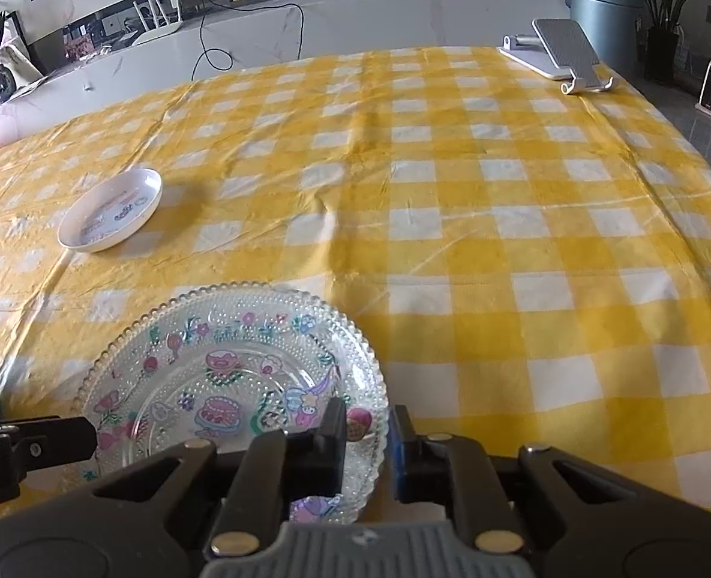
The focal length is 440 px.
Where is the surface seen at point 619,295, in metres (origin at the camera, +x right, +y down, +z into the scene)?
(0.140, 0.002, 0.210)

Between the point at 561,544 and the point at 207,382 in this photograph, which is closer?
the point at 561,544

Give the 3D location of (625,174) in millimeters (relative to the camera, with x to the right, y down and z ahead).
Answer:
(197, -86, 281)

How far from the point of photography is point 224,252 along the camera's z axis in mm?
276

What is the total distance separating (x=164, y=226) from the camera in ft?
1.007

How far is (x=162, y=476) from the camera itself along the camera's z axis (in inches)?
2.99

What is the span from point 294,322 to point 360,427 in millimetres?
59

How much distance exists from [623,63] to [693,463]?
4.822 ft

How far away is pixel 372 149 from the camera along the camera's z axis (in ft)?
1.100

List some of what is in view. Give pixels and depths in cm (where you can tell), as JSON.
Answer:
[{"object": "clear glass plate", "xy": [232, 377]}, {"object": "yellow checked cloth", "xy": [496, 215], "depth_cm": 26.7}]

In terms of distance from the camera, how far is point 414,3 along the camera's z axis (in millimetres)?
1288

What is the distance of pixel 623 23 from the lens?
1.030m

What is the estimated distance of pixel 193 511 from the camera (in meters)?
0.067

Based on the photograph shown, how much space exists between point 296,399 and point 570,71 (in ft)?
1.373

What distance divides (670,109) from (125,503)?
1.785 m

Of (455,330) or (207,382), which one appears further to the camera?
(455,330)

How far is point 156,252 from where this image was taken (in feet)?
0.942

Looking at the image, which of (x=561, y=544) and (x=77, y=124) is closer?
(x=561, y=544)
